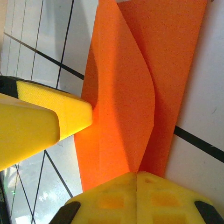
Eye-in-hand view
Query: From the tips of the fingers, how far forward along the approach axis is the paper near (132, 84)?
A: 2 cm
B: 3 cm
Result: B
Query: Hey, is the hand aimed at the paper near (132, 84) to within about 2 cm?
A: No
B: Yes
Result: A
